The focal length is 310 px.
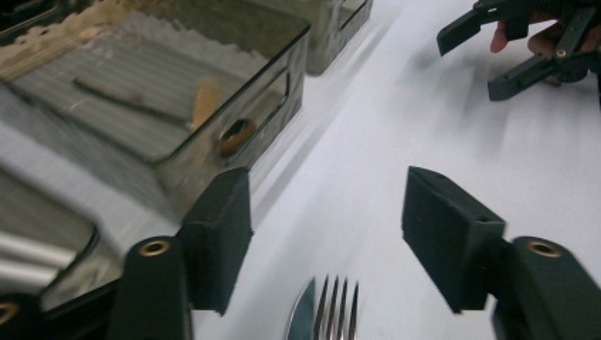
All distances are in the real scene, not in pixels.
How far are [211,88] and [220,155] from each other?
120 millimetres

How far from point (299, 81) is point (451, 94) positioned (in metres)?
0.160

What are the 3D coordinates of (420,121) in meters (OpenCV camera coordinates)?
(0.109, -0.043, 0.275)

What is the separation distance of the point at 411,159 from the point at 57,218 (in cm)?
25.5

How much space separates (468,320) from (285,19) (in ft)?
0.758

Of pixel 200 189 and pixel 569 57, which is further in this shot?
pixel 569 57

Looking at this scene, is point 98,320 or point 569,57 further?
point 569,57

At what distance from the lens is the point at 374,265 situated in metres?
0.193

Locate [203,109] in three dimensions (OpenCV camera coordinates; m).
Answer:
(-0.078, -0.049, 0.250)

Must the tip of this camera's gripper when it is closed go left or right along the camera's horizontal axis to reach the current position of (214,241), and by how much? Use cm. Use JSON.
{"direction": "left", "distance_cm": 3.0}

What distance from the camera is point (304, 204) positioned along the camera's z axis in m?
0.217

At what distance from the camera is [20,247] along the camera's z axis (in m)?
0.184

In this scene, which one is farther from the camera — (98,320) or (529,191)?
(529,191)

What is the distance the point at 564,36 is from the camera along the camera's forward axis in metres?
0.220

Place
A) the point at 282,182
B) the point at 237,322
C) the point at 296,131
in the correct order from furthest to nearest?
the point at 296,131 > the point at 282,182 > the point at 237,322

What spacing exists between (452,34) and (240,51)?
0.196m

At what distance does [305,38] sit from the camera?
21.6cm

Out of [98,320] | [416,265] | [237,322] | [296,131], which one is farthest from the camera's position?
[296,131]

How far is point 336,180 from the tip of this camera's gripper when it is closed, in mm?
120

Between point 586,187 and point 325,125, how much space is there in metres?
0.212

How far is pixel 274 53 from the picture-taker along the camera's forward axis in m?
0.252

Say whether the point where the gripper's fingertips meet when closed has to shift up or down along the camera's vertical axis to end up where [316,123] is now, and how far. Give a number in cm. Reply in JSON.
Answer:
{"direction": "up", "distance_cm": 4.6}

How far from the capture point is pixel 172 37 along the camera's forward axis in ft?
0.995

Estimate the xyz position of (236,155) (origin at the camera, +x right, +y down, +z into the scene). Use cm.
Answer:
(-4.1, -0.9, 19.8)

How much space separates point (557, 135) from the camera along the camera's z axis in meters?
0.275

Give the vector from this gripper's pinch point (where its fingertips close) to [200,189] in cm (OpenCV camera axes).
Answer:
(-6.8, 0.5, 6.7)

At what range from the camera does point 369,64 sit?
0.322 metres
